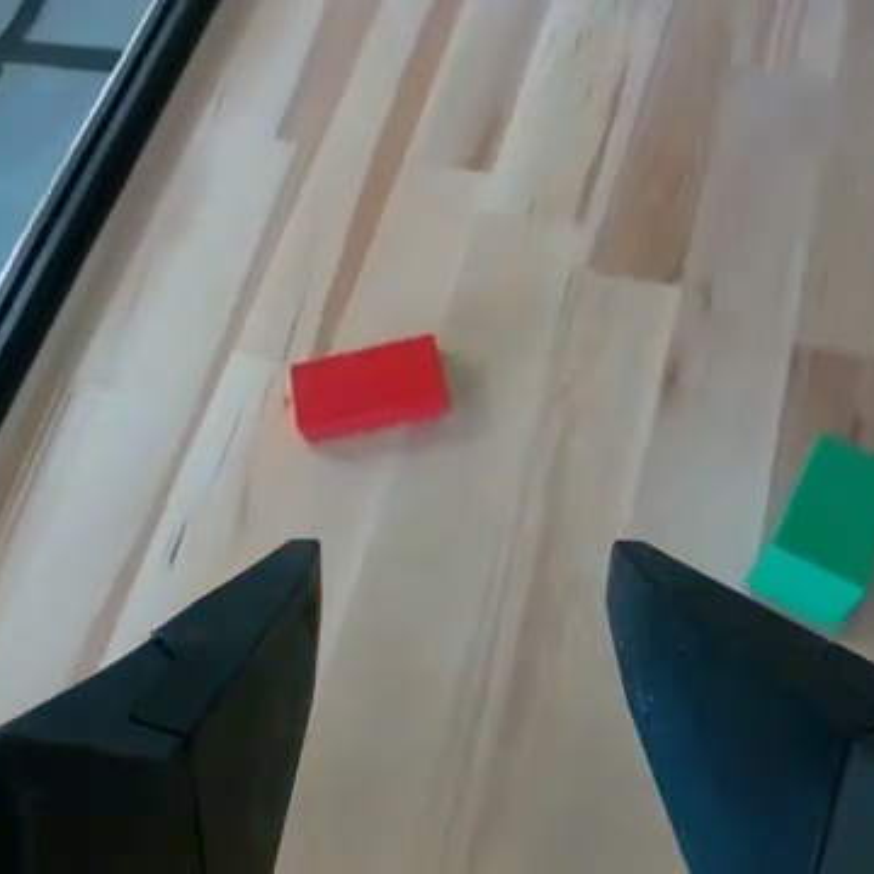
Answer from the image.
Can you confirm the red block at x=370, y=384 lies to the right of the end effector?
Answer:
no
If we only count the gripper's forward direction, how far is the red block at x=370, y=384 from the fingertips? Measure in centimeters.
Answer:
approximately 20.3 cm
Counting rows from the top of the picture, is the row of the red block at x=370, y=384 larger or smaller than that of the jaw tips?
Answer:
smaller
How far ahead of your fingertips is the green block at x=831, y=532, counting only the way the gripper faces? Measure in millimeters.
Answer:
approximately 131 mm
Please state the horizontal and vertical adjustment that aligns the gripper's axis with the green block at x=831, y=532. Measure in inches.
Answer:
right 5.0 in and down 2.3 in
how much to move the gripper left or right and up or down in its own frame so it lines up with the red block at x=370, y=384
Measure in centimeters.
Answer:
left 2.5 cm and down 2.9 cm
